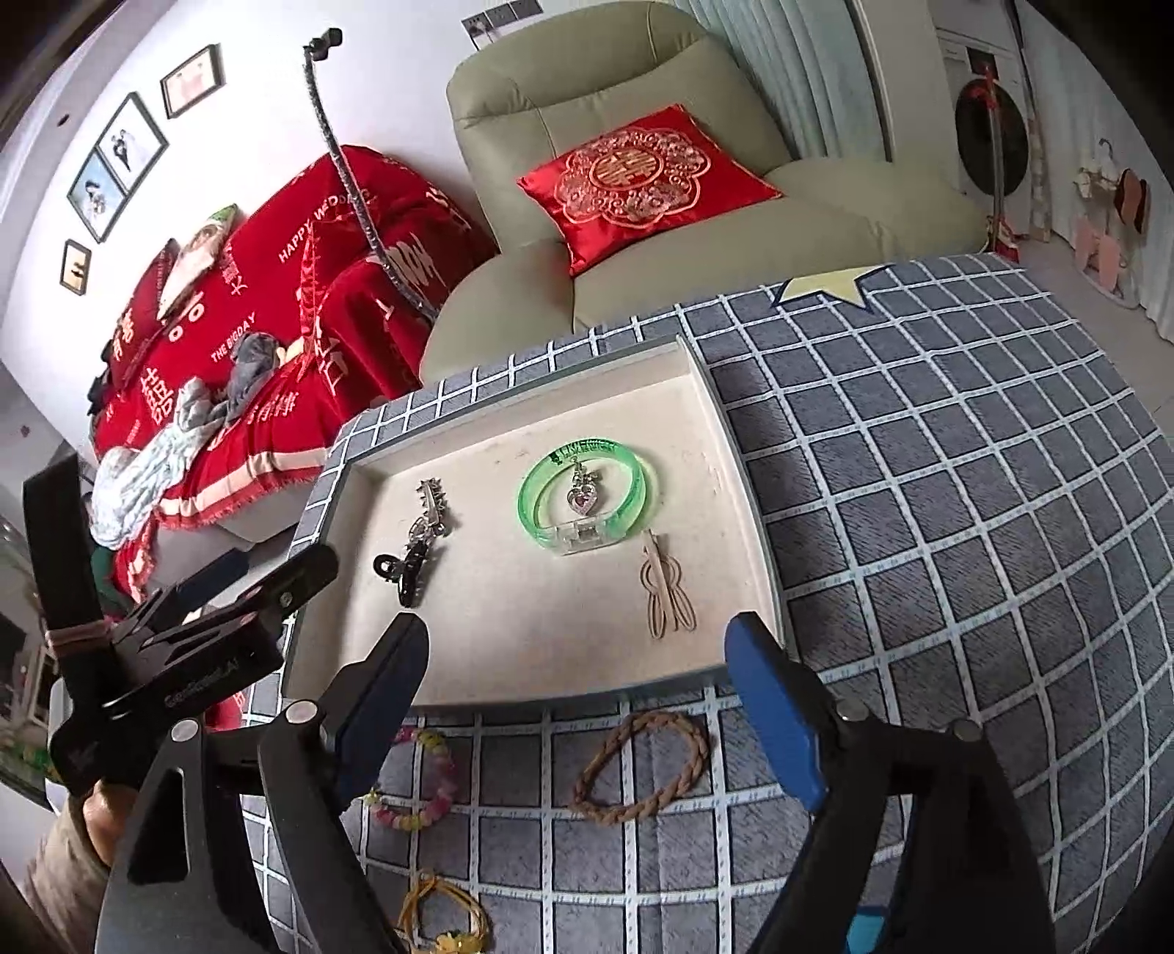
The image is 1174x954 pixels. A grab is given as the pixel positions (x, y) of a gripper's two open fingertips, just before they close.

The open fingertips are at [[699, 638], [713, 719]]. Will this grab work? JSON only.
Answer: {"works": false, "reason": "off_balance"}

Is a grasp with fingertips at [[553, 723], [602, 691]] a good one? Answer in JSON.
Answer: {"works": false, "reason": "too_narrow"}

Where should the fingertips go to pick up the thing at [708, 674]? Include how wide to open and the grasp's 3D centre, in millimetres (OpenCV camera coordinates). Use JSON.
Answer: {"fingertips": [[548, 686], [550, 738]], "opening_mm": 25, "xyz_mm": [-12, 97, 194]}

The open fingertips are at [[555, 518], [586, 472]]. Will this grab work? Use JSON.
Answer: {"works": false, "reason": "slips"}

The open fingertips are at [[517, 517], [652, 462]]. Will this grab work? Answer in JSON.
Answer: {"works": true}

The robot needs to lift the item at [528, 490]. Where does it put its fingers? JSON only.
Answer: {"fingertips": [[519, 539], [648, 458]]}

